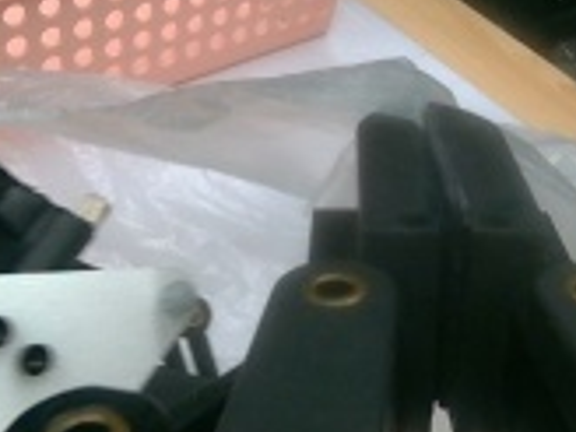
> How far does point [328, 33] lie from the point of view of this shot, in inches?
18.0 in.
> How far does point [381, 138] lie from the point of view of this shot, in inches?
4.2 in.
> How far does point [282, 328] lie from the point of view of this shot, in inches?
2.7 in.
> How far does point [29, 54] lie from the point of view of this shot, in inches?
13.0 in.
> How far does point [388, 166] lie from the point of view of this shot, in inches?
3.7 in.
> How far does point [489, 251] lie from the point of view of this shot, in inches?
3.0 in.
